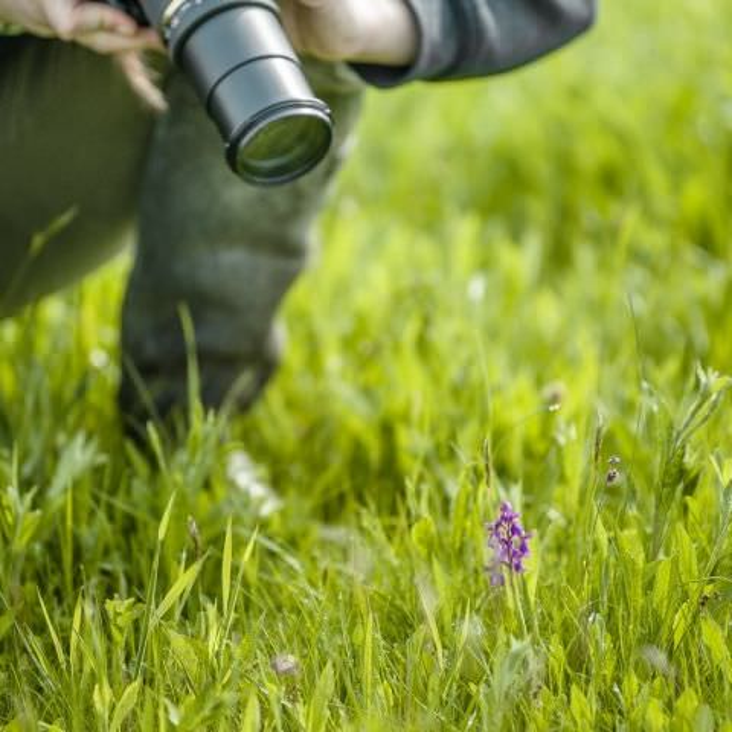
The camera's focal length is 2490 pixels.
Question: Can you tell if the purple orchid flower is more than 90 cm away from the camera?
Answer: yep

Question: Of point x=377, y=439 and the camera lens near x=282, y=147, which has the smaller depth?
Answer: the camera lens near x=282, y=147

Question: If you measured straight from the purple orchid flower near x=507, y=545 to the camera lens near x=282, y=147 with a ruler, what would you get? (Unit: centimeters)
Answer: around 33 cm

